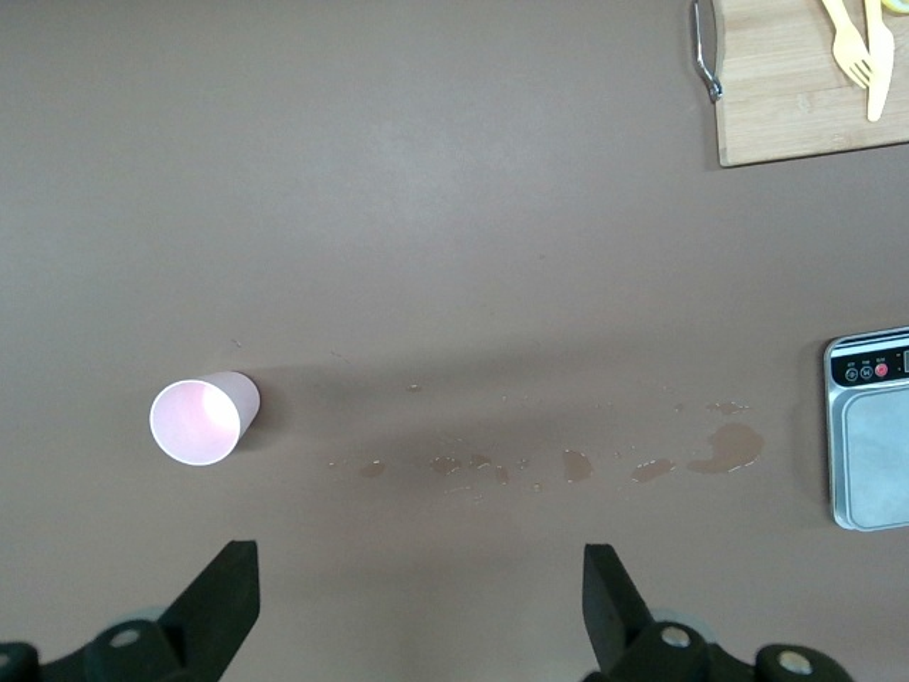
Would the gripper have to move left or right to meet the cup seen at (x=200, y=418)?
left
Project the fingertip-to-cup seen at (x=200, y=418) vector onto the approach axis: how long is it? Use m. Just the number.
0.364
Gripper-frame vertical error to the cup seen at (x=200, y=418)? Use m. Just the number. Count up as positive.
-0.039
